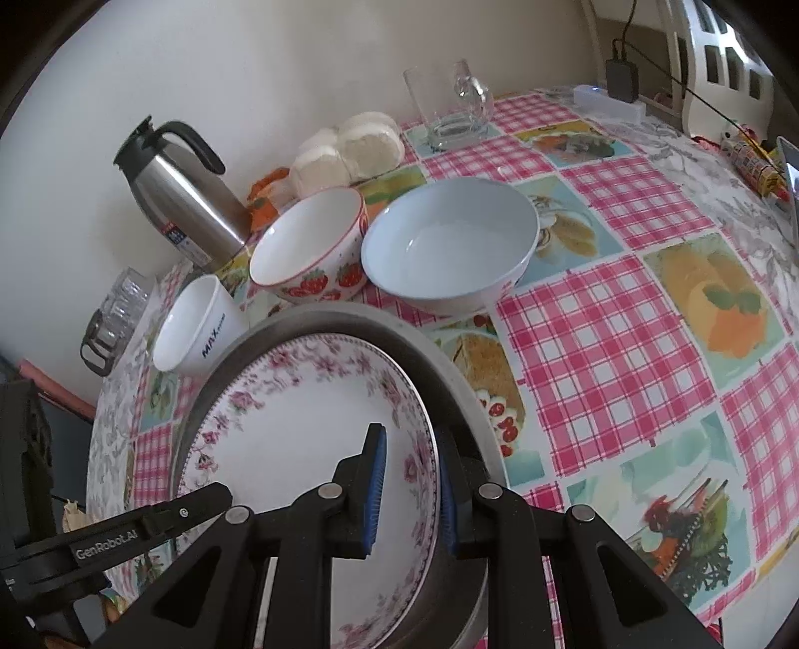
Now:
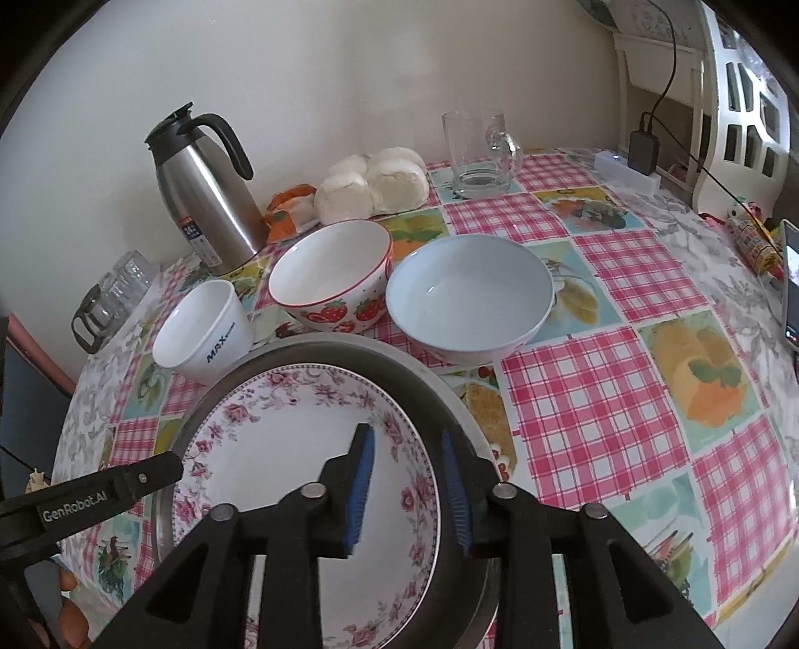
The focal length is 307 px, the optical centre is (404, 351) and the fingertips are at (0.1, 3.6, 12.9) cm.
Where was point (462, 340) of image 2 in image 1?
[450, 289]
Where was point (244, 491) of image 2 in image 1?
[255, 479]
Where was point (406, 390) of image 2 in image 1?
[399, 350]
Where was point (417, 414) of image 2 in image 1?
[412, 372]
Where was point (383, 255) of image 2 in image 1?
[355, 216]
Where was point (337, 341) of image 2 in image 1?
[321, 310]
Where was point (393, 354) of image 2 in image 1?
[381, 318]
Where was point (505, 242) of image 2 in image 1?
[482, 181]
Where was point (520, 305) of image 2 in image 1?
[503, 240]
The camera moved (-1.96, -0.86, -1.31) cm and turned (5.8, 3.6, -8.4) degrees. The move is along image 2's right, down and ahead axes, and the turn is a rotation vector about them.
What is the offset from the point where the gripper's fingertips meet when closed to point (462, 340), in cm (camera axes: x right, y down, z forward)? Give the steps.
In image 1: (450, 289)
Lens distortion: small
With the camera's turn undone = (450, 289) rotated by (-5.8, -3.6, 8.4) degrees = (436, 327)
Disparity in x = 436 - 462 = -26 px
Pixels from centre = 436 - 404 = 32 px
Depth = (focal length × move right - pixels from centre × move ahead) / disparity = (307 × (-1.96) - 32 × (-1.31)) / (-26) = (-601.72 - (-41.92)) / (-26) = -559.8 / (-26) = 21.5 cm
Right of the camera = (x - centre x) × depth / focal length = (462 - 404) × 21.5 / 307 = 4.1 cm
Down from the camera = (y - centre y) × depth / focal length = (340 - 351) × 21.5 / 307 = -0.8 cm
Offset = (right, down, depth) - fingertips = (4.1, -0.8, 21.5) - (0.1, 3.6, 12.9) = (4.0, -4.4, 8.6) cm
Between the fingers? no
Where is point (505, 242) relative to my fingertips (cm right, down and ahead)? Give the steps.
In image 1: (482, 181)
Lens distortion: too large to triangulate
Estimated depth ≈ 22.0 cm
Right of the camera ≈ 7.8 cm
Down from the camera ≈ -8.6 cm
Offset = (right, down, depth) - fingertips = (7.8, -8.6, 22.0) - (0.1, 3.6, 12.9) = (7.7, -12.2, 9.1) cm
Between the fingers? no
